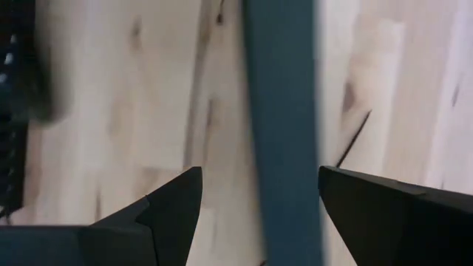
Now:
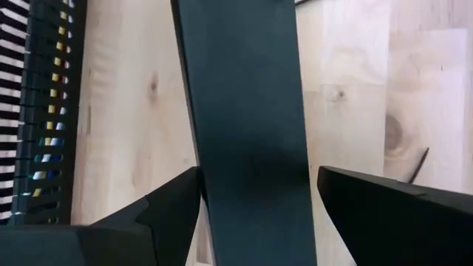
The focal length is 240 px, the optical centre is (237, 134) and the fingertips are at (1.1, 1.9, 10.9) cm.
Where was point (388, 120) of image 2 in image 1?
[347, 86]
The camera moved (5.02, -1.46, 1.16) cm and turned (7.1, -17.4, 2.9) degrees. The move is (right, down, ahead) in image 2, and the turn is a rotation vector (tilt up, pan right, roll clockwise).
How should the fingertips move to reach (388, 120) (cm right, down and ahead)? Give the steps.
Match in image 1: (347, 86)
Lens distortion: small
Corrected for the turn = (347, 86) rotated by (-7.1, 17.4, -2.9) degrees = (447, 101)
Parallax in x = 447 - 388 = 59 px
Pixels from centre = 447 - 237 = 210 px
Depth = (focal length * move right - pixels from centre * move ahead) / parallax = (240 * 5.02 - 210 * 1.16) / 59 = (1204.8 - 243.6) / 59 = 961.2 / 59 = 16.3 cm
Right of the camera = (x - centre x) * depth / focal length = (388 - 237) * 16.3 / 240 = 10.3 cm
Down from the camera = (y - centre y) * depth / focal length = (120 - 134) * 16.3 / 240 = -1.0 cm
Offset = (right, down, depth) - fingertips = (10.3, -1.0, 16.3) - (1.1, 1.9, 10.9) = (9.2, -2.9, 5.4) cm
Between the fingers? no
